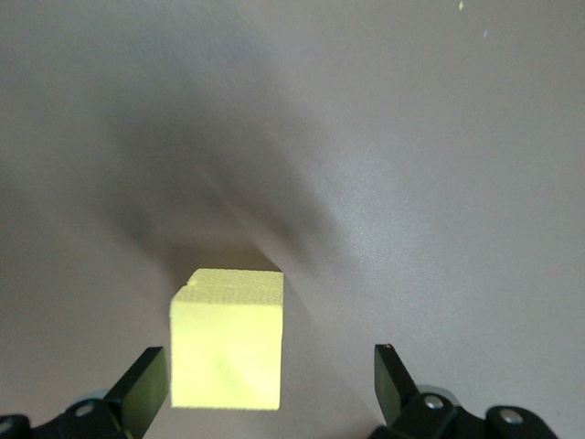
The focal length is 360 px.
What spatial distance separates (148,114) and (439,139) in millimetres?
184

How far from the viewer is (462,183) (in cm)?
23.0

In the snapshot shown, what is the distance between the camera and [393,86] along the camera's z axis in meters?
0.219

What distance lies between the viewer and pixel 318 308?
0.243 metres

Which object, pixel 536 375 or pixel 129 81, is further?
pixel 536 375

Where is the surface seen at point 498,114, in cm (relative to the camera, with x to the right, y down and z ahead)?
(13.0, -6.8, 22.4)

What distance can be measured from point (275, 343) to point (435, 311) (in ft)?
0.407

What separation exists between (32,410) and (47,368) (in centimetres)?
3.5

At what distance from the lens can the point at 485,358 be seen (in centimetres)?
25.2

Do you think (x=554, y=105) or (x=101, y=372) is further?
(x=101, y=372)

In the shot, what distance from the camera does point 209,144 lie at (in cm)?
22.3

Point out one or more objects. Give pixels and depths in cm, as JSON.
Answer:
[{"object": "yellow block", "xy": [226, 337], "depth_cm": 18.3}]

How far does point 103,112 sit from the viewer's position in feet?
0.718

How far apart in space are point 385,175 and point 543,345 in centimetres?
17.0

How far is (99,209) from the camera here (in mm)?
229

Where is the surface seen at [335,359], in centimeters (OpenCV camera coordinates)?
(2.8, 9.8, 25.0)

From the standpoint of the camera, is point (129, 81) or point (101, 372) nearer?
point (129, 81)

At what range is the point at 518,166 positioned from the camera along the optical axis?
0.229m
